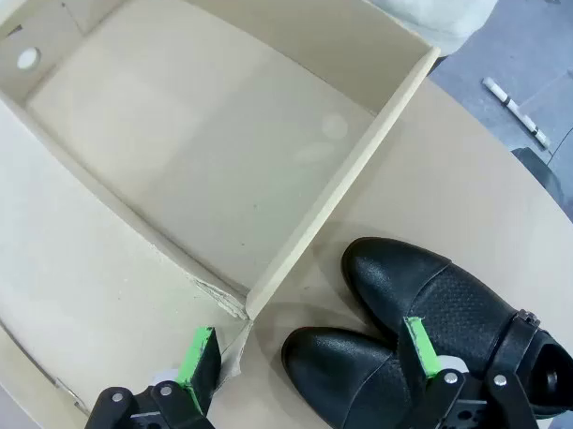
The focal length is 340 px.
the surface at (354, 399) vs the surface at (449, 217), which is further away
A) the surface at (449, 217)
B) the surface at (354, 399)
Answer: A)
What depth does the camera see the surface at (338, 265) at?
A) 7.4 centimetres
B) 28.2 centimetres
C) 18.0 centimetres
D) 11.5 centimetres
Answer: B)
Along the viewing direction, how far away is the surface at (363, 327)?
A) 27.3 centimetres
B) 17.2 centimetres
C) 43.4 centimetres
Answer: A)
